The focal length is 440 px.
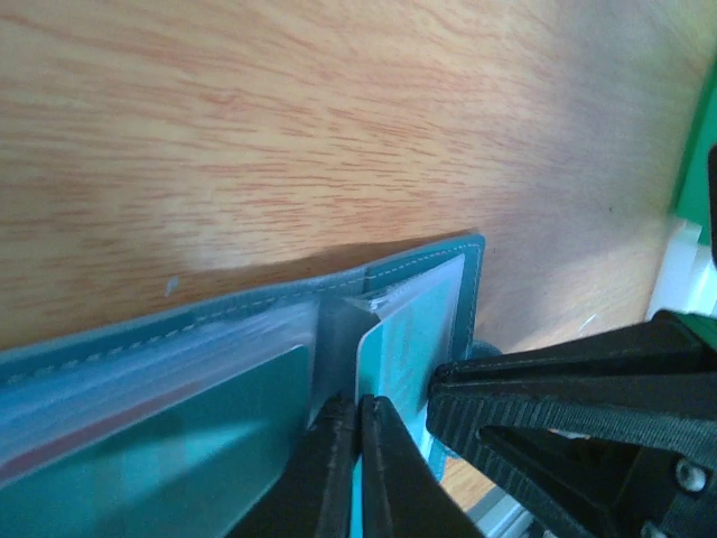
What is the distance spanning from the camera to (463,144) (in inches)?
4.90

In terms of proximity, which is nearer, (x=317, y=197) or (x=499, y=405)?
(x=317, y=197)

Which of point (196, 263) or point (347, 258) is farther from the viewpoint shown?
point (347, 258)

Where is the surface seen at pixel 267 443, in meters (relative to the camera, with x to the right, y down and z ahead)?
(-0.016, 0.033, 0.080)

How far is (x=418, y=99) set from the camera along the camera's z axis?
106 millimetres

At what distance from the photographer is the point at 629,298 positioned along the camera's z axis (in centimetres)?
33.6

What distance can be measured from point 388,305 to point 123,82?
0.211 ft

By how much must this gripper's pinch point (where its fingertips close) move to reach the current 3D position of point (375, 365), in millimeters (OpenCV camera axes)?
(4, -12, 1)

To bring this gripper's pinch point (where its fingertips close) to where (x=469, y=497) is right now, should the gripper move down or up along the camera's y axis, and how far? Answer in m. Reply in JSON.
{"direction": "down", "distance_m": 0.082}

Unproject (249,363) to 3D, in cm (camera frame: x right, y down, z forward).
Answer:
(-1.8, 1.7, 7.4)

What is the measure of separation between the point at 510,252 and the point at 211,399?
0.425ft

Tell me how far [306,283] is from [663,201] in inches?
13.15

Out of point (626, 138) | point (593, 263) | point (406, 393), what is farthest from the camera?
point (593, 263)

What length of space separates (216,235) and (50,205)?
0.03 m

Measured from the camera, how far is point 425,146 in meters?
0.11

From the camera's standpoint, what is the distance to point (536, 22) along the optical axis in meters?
0.13

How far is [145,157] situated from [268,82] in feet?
0.08

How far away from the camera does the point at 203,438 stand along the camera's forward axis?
69 millimetres

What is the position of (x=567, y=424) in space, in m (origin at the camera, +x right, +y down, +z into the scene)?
(0.055, 0.041, 0.112)

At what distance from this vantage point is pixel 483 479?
0.735ft

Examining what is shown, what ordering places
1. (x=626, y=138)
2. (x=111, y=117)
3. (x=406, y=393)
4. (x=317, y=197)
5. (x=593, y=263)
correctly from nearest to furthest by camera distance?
(x=111, y=117), (x=317, y=197), (x=406, y=393), (x=626, y=138), (x=593, y=263)

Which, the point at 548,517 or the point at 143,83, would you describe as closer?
the point at 143,83

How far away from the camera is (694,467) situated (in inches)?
4.07

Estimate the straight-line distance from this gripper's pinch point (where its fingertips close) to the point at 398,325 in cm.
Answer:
2.3

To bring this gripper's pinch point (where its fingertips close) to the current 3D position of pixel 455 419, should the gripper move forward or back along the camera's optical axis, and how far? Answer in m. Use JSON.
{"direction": "forward", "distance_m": 0.030}

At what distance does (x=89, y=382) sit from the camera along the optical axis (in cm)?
6.2

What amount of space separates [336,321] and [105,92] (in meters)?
0.06
